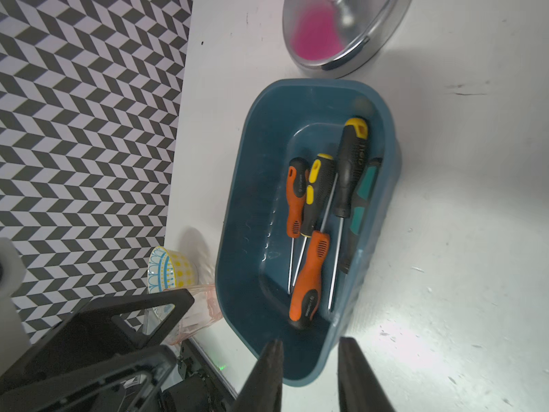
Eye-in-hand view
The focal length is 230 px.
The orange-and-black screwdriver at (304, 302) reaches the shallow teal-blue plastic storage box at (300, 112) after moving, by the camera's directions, 0.4cm left, 18.7cm up and 0.7cm forward.
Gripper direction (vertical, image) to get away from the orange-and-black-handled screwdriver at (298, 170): down.
